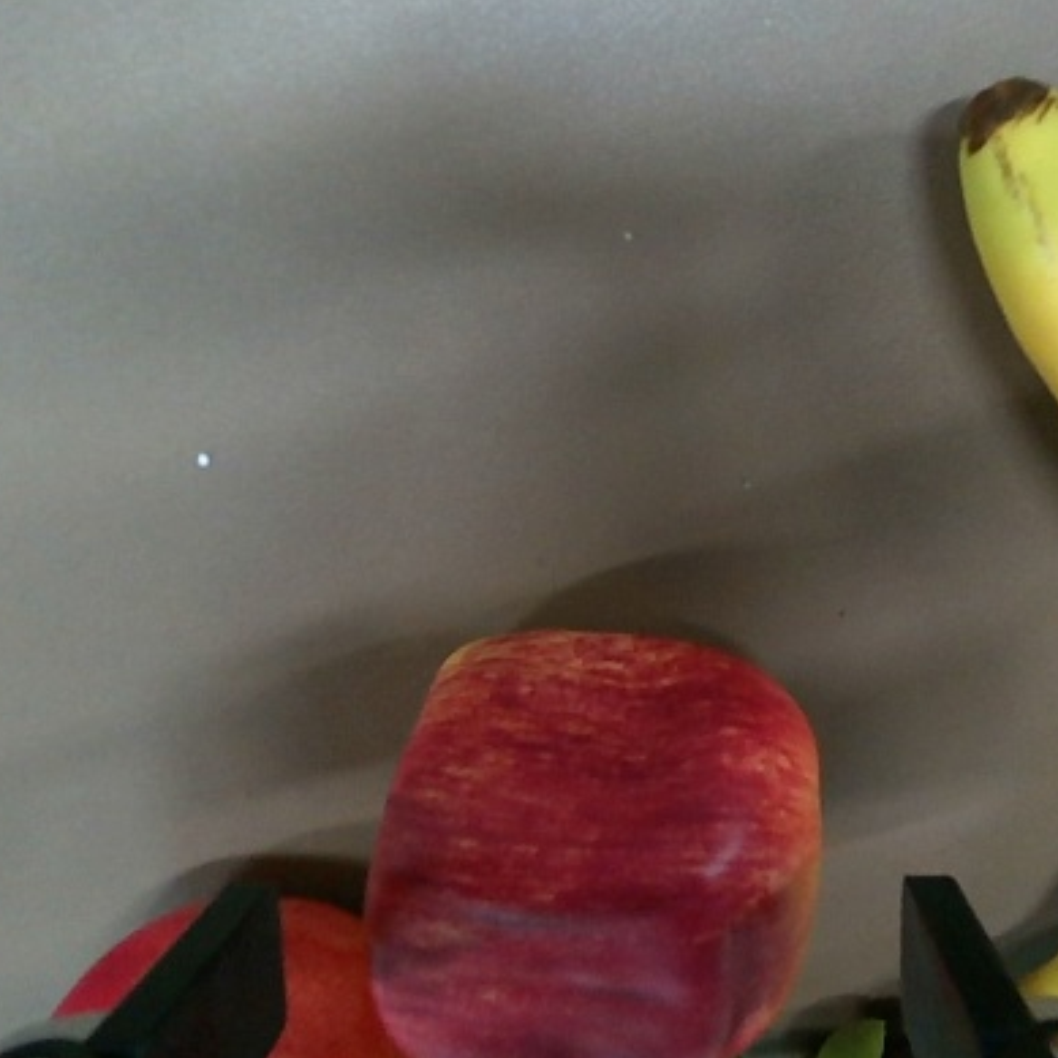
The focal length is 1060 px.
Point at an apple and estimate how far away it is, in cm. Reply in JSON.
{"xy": [591, 888], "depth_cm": 14.2}
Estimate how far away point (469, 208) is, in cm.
16.2
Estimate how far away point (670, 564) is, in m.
0.189
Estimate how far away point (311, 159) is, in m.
0.157
